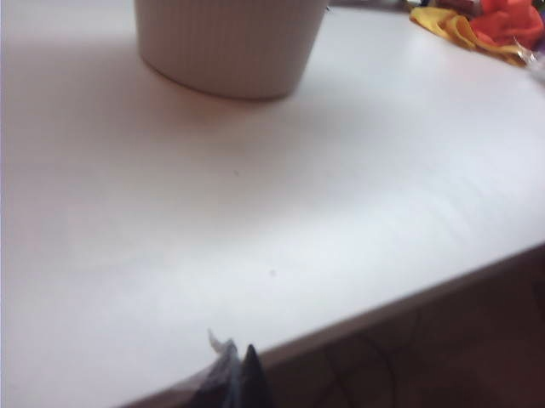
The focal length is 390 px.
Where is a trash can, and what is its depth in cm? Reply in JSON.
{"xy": [227, 47], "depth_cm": 35.9}
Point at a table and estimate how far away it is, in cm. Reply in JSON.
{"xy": [255, 221], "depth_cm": 28.2}
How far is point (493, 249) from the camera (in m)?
0.324
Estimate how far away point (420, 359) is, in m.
0.999
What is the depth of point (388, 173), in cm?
37.2
